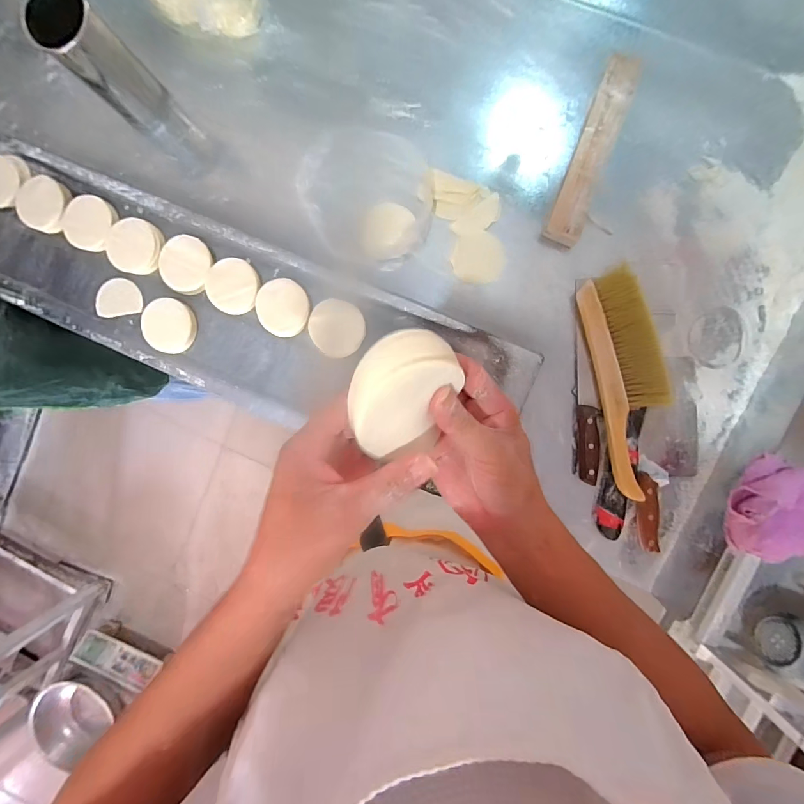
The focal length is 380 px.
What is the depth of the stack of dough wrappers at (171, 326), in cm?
62.4
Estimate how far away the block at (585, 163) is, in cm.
57.4
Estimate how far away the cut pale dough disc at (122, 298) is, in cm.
64.9
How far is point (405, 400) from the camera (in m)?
0.25
